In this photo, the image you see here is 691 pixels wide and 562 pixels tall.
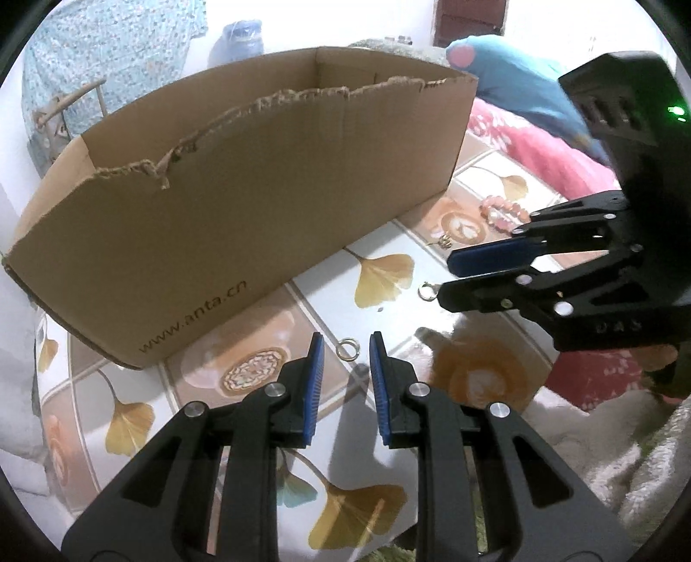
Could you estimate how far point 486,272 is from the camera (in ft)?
0.452

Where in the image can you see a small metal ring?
(348, 348)

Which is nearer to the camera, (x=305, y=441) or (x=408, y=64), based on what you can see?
(x=305, y=441)

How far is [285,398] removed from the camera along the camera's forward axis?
7.4 cm

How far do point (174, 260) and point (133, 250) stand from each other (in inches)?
0.79

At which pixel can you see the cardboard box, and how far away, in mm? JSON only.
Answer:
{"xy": [277, 182], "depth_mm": 105}

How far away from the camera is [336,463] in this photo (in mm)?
101

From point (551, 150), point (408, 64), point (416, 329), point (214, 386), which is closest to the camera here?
point (214, 386)

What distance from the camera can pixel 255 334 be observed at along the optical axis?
13.9 centimetres

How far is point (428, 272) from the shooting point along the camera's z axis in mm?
167

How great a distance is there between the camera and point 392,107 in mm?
114

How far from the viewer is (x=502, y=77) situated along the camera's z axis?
336 millimetres

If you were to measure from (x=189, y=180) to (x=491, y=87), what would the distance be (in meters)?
0.566

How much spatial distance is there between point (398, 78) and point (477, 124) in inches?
12.31

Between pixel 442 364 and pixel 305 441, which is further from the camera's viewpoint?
pixel 442 364

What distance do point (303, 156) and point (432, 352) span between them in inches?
4.59

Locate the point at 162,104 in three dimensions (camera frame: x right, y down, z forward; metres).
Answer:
(-0.184, -0.171, 0.174)

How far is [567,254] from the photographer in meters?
0.181

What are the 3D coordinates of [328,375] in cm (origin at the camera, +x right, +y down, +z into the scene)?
(-0.9, 5.0, 12.8)
